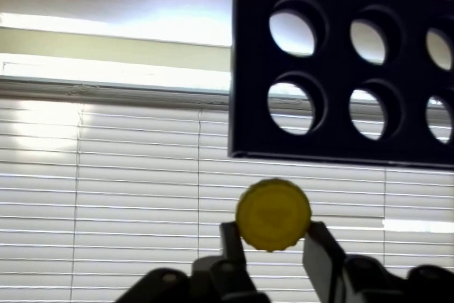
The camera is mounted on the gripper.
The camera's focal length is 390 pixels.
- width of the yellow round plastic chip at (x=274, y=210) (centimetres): 3.0
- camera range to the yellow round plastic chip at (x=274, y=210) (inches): 6.2
